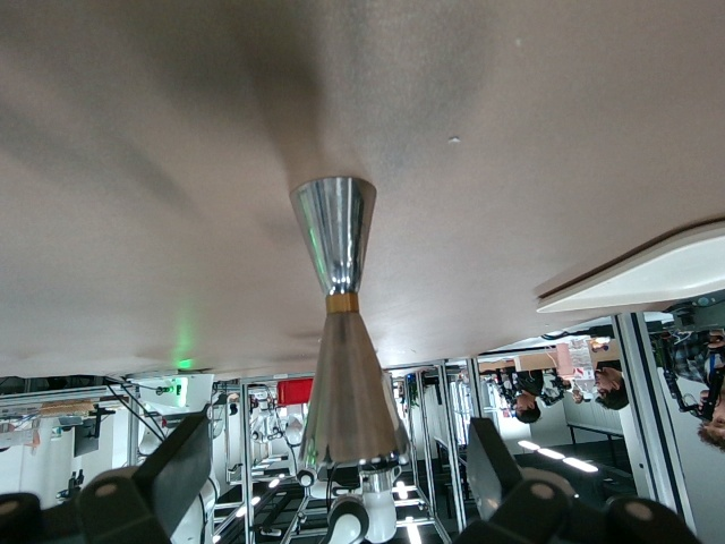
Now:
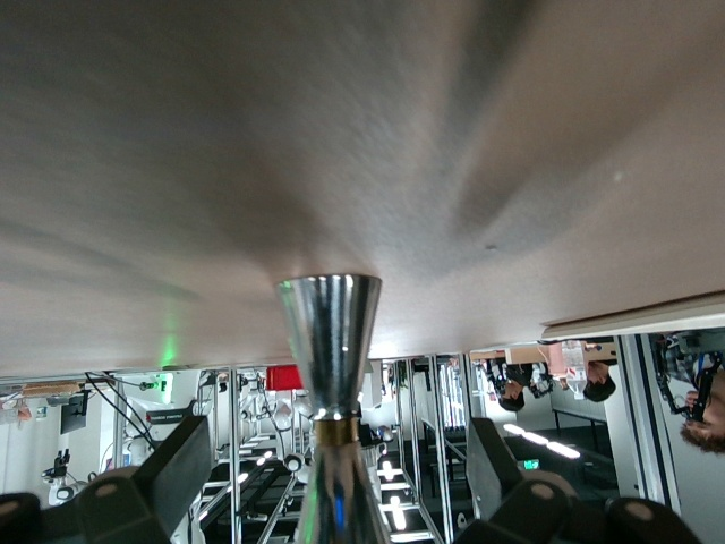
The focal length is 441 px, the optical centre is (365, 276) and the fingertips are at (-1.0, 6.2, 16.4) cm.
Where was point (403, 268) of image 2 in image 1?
[392, 171]
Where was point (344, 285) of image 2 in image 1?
[346, 185]
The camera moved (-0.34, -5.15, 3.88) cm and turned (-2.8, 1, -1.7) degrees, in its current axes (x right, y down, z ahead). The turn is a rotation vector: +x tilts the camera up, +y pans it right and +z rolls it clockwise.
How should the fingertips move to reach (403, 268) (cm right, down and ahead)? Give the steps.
Match in image 1: (392, 171)
Lens distortion: small
With the camera's turn undone = (392, 171) rotated by (2.8, -1, 1.7) degrees = (388, 149)
Parallax in y = 149 - 268 = -119 px
Pixels from centre = 149 - 276 = -127 px
Depth = (focal length * move down - pixels from centre * move ahead) / parallax = (441 * (-5.15) - (-127) * 3.88) / (-119) = (-2271.15 - (-492.76)) / (-119) = -1778.39 / (-119) = 14.9 cm
Right of the camera = (x - centre x) * depth / focal length = (403 - 365) * 14.9 / 441 = 1.3 cm
Down from the camera = (y - centre y) * depth / focal length = (268 - 276) * 14.9 / 441 = -0.3 cm
From the fingertips = (right, down, depth) - fingertips = (1.3, -0.3, 14.9) - (-1.0, 6.2, 16.4) = (2.3, -6.5, -1.5) cm
Between the fingers? no
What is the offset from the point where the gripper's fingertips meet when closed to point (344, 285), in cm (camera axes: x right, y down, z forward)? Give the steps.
Match in image 1: (346, 185)
Lens distortion: small
With the camera's turn undone = (346, 185) rotated by (2.8, -1, 1.7) degrees = (341, 162)
Parallax in y = 162 - 285 = -123 px
Pixels from centre = 162 - 276 = -114 px
Depth = (focal length * move down - pixels from centre * move ahead) / parallax = (441 * (-5.15) - (-114) * 3.88) / (-123) = (-2271.15 - (-442.32)) / (-123) = -1828.83 / (-123) = 14.9 cm
Right of the camera = (x - centre x) * depth / focal length = (344 - 365) * 14.9 / 441 = -0.7 cm
Down from the camera = (y - centre y) * depth / focal length = (285 - 276) * 14.9 / 441 = 0.3 cm
From the fingertips = (right, down, depth) - fingertips = (-0.7, 0.3, 14.9) - (-1.0, 6.2, 16.4) = (0.3, -5.9, -1.5) cm
Between the fingers? no
